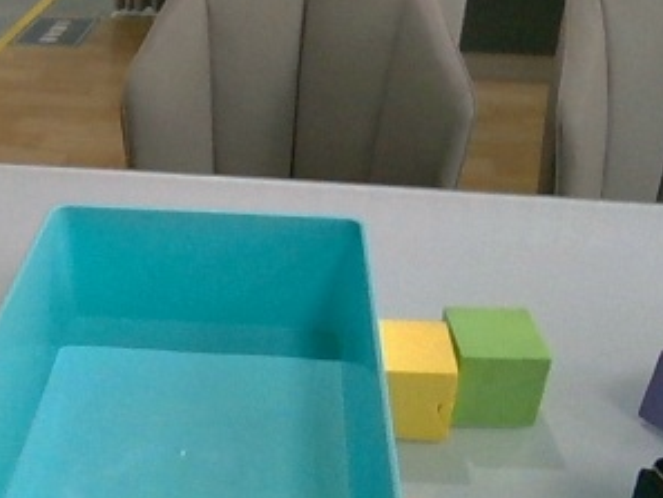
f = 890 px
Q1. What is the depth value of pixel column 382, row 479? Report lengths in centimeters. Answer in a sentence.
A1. From the lens, pixel column 382, row 479 is about 46.3 cm away.

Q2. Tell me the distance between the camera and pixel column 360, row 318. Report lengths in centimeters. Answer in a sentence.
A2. The distance from the camera to pixel column 360, row 318 is 63.2 cm.

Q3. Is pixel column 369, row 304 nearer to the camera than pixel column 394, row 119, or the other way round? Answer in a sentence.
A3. Out of pixel column 394, row 119 and pixel column 369, row 304, closest to the camera is pixel column 369, row 304.

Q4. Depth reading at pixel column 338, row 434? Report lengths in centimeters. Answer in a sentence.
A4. The z-distance from the camera to pixel column 338, row 434 is 61.8 cm.

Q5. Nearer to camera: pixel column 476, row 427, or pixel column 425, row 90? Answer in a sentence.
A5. Weighing pixel column 476, row 427 against pixel column 425, row 90 for camera distance, the nearer is pixel column 476, row 427.

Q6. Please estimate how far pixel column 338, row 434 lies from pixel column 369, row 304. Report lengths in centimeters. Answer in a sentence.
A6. The distance from pixel column 338, row 434 to pixel column 369, row 304 is 10.1 cm.

